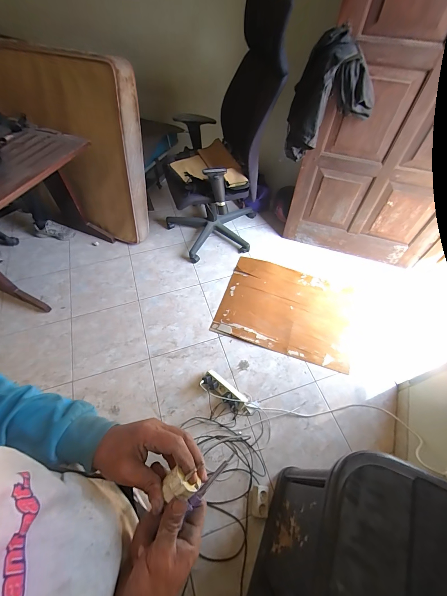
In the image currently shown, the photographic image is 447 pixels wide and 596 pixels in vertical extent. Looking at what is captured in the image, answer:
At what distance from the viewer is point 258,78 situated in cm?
128.6

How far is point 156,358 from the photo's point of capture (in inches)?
58.21

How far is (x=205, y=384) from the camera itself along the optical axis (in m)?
1.322

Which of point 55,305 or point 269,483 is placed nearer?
point 269,483

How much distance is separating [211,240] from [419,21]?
143.7 centimetres

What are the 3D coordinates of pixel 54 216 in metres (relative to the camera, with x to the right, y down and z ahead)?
(-1.236, -0.595, 1.954)

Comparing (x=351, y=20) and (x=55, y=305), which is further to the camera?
(x=55, y=305)

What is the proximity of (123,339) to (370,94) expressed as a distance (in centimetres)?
171.8

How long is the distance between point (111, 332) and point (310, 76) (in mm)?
1592

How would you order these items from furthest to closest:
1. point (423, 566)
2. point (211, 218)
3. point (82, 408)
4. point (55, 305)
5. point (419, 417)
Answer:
point (211, 218) → point (55, 305) → point (419, 417) → point (423, 566) → point (82, 408)

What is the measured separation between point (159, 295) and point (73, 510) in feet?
4.836

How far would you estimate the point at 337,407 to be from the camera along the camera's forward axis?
1.336 metres

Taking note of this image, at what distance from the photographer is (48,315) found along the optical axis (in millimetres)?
1615

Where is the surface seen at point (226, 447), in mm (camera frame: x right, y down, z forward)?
(14, 680, 1214)

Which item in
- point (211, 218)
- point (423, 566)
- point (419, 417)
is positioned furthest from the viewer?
point (211, 218)

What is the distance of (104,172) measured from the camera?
1636 millimetres

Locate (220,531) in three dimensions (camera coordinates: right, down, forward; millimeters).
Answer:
(-14, 949, 1083)

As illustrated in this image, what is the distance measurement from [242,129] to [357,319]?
1.380 m

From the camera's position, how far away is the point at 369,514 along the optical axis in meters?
0.468

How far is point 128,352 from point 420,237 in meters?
1.866

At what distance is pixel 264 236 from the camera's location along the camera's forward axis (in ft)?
6.663

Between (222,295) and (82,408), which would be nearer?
(82,408)

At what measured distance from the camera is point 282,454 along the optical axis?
1236 mm
